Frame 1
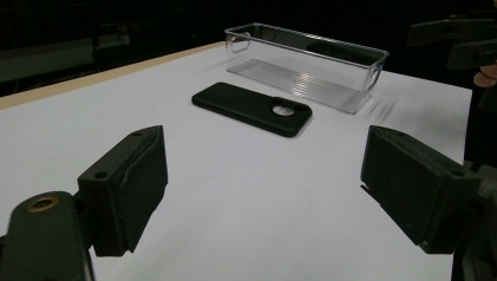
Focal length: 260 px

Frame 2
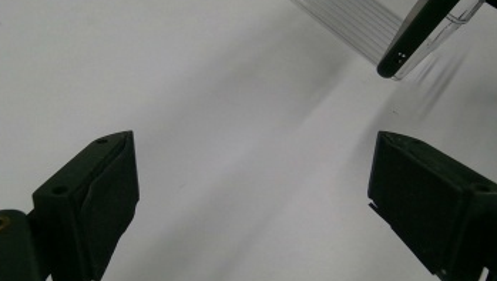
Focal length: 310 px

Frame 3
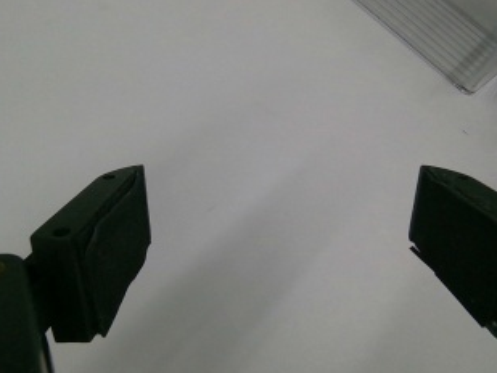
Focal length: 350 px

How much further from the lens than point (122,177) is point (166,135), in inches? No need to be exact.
5
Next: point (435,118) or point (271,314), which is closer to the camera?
point (271,314)
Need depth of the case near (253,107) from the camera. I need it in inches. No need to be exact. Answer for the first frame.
14
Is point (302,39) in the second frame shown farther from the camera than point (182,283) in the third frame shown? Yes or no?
yes
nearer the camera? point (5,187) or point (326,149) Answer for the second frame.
point (5,187)
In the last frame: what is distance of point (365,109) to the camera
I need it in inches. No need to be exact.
10
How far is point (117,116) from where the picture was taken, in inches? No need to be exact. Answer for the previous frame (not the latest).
9
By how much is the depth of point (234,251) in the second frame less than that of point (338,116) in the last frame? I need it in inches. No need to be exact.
2
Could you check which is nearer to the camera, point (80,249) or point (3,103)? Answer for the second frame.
point (80,249)
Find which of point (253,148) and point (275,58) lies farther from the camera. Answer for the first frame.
point (275,58)
